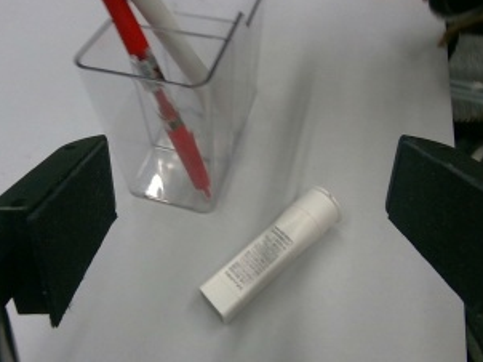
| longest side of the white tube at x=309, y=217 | 9 cm. |
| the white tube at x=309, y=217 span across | 2 cm. |
